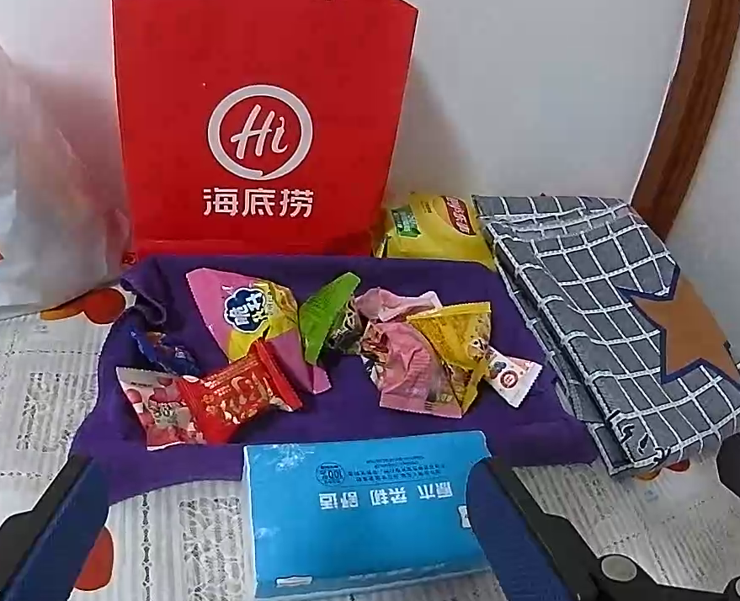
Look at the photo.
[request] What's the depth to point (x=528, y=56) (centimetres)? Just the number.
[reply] 54.0
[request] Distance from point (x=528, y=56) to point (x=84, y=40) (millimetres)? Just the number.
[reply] 477
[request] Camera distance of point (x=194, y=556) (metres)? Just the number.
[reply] 0.279
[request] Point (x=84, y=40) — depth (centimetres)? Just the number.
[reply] 39.2
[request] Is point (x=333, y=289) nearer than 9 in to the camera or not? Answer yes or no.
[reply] No.
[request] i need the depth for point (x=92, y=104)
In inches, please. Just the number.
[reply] 17.1
